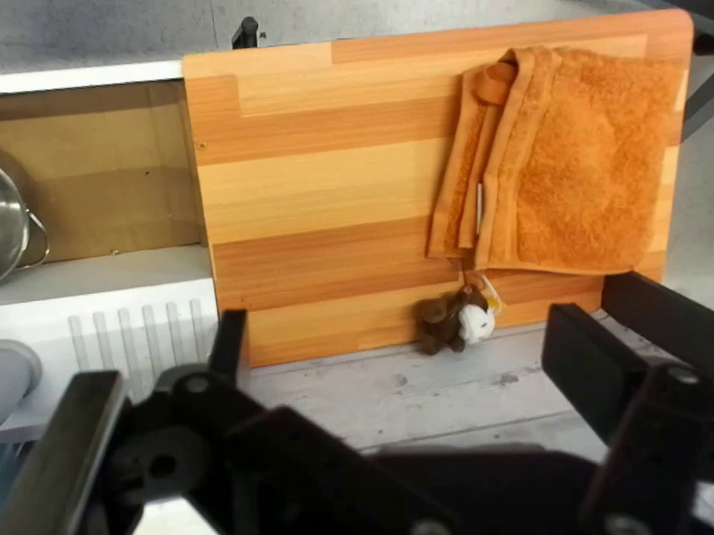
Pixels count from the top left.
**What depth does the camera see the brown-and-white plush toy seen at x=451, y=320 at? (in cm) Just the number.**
44.4

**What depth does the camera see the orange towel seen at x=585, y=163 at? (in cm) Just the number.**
44.2

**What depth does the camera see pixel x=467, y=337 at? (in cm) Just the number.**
44.3

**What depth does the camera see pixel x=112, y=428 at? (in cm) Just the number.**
9.6

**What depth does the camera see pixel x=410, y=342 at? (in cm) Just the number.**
47.0

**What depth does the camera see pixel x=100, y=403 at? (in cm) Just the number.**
10.1

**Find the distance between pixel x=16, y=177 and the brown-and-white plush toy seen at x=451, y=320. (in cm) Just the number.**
36.8

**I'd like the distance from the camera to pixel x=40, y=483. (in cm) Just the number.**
8.2

